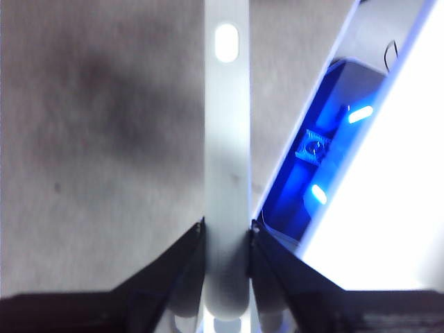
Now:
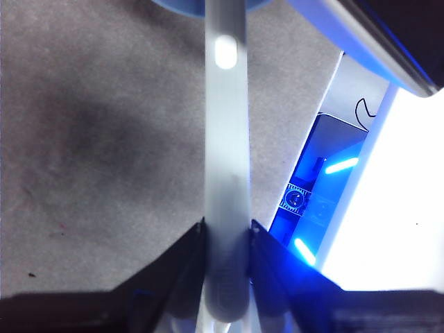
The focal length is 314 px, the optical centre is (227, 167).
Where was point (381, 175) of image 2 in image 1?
[407, 95]
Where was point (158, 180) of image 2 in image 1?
[175, 100]
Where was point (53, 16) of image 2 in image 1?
out of view
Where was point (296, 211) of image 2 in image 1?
[315, 161]
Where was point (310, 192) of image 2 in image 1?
[331, 141]
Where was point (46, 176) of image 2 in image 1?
[65, 95]
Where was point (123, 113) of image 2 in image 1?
[137, 29]
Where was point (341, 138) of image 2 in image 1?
[367, 85]
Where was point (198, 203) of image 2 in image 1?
hidden
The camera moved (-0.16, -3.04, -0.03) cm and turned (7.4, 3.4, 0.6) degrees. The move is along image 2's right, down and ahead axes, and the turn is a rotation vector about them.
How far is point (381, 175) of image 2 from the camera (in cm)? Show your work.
Match in image 1: (407, 95)
Lens distortion: small
With the camera's turn undone = (407, 95) rotated by (-7.4, -3.4, -0.6) degrees = (379, 137)
Shift in y = 137 − 175 = -38 px
Pixels from centre = 137 − 167 = -30 px
Depth = (focal length × move down − pixels from centre × move ahead) ÷ shift = (314 × (-3.04) − (-30) × (-0.03)) ÷ (-38) = (-954.56 − 0.9) ÷ (-38) = -955.46 ÷ (-38) = 25.1 cm
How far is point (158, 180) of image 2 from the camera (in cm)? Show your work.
Match in image 1: (175, 100)
Lens distortion: small
With the camera's turn undone = (175, 100) rotated by (-7.4, -3.4, -0.6) degrees = (156, 142)
Shift in y = 142 − 180 = -38 px
Pixels from centre = 142 − 167 = -25 px
Depth = (focal length × move down − pixels from centre × move ahead) ÷ shift = (314 × (-3.04) − (-25) × (-0.03)) ÷ (-38) = (-954.56 − 0.75) ÷ (-38) = -955.31 ÷ (-38) = 25.1 cm
